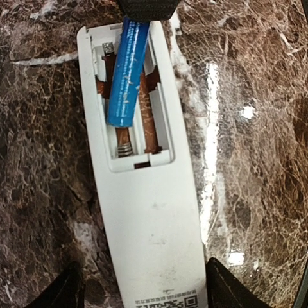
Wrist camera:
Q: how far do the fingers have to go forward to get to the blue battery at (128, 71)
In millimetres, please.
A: 16 millimetres
